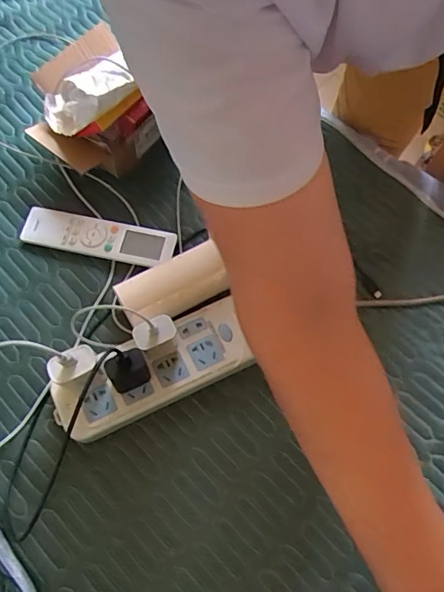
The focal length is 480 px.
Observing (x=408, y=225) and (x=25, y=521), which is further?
(x=408, y=225)

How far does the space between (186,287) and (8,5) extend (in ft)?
2.034

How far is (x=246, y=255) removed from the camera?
31.1cm

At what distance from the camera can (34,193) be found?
2.105 feet

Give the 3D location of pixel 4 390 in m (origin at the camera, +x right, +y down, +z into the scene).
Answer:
(-0.249, 0.108, 0.545)

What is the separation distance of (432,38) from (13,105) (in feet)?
2.055

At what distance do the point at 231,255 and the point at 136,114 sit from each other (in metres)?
0.367

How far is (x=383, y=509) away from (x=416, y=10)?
0.293 meters

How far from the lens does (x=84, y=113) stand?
1.809ft

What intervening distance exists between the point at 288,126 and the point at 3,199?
521 millimetres

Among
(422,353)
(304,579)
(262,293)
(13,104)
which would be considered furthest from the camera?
(13,104)

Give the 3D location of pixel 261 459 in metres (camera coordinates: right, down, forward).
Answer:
(0.041, 0.170, 0.495)

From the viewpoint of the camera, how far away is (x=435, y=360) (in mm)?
557

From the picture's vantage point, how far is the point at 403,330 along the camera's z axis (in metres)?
0.572

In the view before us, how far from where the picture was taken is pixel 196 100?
9.61 inches

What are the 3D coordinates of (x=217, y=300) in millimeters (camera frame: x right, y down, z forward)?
(-6, 6, 554)

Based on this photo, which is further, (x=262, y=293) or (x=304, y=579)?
(x=304, y=579)

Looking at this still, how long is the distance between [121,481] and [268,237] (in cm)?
34.6

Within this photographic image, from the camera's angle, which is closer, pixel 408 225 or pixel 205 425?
pixel 205 425

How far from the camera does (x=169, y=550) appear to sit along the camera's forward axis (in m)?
0.474

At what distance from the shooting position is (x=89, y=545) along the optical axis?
472 mm

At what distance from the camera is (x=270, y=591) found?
0.456 meters

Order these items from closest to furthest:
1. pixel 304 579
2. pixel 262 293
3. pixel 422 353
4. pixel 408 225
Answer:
pixel 262 293, pixel 304 579, pixel 422 353, pixel 408 225
